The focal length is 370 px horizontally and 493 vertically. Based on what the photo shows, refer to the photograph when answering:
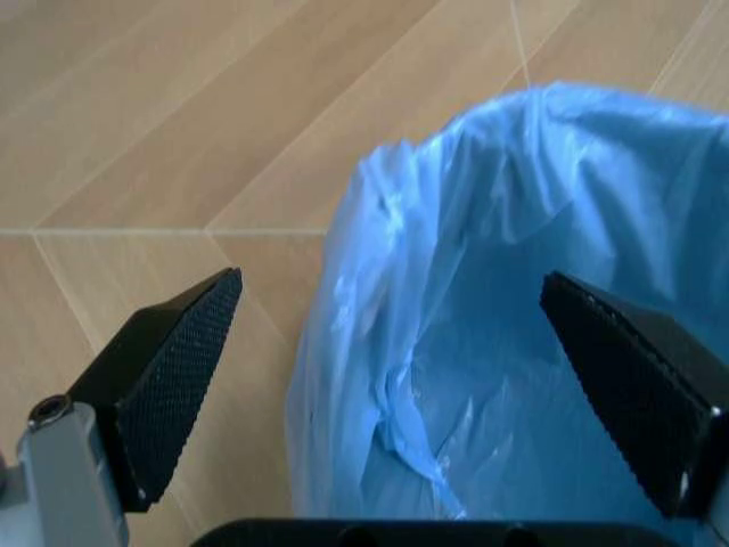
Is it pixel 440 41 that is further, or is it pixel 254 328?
pixel 440 41

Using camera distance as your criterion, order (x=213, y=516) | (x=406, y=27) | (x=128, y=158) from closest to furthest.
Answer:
(x=213, y=516) → (x=128, y=158) → (x=406, y=27)

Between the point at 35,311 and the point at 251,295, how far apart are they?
0.662 feet

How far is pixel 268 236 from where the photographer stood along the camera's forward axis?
37.7 cm

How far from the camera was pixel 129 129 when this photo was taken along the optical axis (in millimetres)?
416

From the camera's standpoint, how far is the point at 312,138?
1.373 ft

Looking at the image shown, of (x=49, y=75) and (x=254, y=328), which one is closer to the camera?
(x=254, y=328)

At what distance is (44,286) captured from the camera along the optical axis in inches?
13.87

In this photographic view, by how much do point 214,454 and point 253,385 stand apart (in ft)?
0.170

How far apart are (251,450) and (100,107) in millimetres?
354

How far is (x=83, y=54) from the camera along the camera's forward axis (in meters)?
0.453

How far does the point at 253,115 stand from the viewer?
428 millimetres

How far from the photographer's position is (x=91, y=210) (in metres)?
0.381

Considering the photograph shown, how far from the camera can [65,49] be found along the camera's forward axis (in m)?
0.455

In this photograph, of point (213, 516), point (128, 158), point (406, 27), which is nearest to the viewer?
point (213, 516)

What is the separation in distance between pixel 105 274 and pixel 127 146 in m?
0.119

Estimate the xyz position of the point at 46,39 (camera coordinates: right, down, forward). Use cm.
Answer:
(-39.9, -22.3, 46.0)

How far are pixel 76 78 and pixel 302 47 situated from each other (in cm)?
27.3

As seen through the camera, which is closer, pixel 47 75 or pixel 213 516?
pixel 213 516

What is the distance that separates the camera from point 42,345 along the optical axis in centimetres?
33.4

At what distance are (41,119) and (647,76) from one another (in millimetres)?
733

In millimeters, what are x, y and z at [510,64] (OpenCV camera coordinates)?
(189, -200, 463)

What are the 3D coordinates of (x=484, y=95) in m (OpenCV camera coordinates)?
(0.149, -0.164, 0.445)
